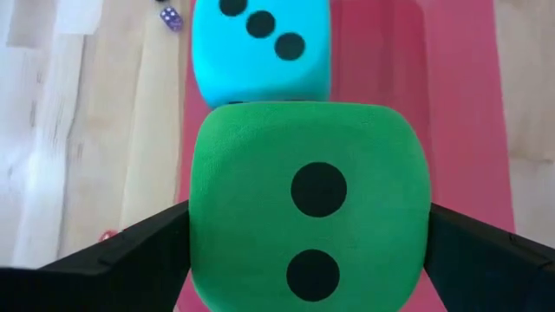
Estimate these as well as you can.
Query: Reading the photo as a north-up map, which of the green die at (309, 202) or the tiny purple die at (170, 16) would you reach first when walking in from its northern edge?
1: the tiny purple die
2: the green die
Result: 1
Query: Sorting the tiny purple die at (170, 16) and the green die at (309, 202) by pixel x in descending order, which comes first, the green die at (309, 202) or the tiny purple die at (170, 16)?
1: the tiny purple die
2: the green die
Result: 2
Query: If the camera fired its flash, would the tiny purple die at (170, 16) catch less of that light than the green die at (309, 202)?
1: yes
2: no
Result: 1
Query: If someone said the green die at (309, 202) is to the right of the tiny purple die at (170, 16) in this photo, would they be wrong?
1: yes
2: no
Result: 2
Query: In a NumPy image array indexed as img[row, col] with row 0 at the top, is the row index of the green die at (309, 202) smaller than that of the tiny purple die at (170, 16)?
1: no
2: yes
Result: 1
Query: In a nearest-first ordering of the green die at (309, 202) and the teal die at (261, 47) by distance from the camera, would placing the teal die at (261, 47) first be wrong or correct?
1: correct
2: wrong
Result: 2
